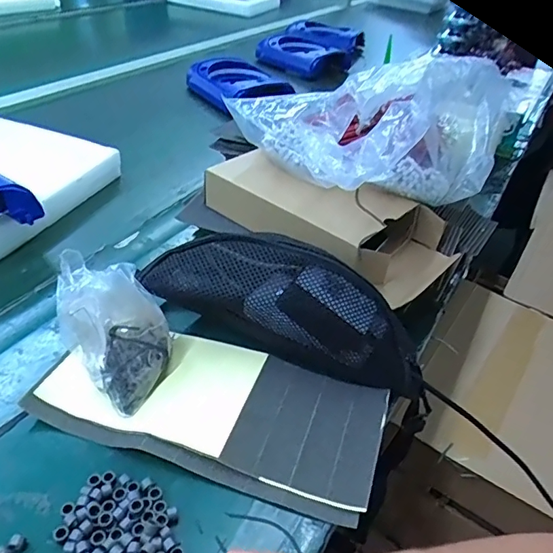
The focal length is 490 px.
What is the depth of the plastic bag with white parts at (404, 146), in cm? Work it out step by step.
Edges: (264, 152), (522, 93)
True size ≈ 30.9 cm
Apparent size = √((522 - 264)² + (152 - 93)²) = 265 px
Distance from the camera = focal length · true size / apparent size = 490 · 30.9 / 265 = 57.1 cm
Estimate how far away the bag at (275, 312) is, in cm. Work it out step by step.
Edges: (158, 257), (422, 390)
True size ≈ 28.6 cm
Apparent size = √((422 - 158)² + (390 - 257)²) = 296 px
Distance from the camera = focal length · true size / apparent size = 490 · 28.6 / 296 = 47.3 cm
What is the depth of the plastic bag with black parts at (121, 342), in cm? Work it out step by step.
Edges: (62, 251), (152, 389)
True size ≈ 14.8 cm
Apparent size = √((152 - 62)² + (389 - 251)²) = 165 px
Distance from the camera = focal length · true size / apparent size = 490 · 14.8 / 165 = 44.0 cm
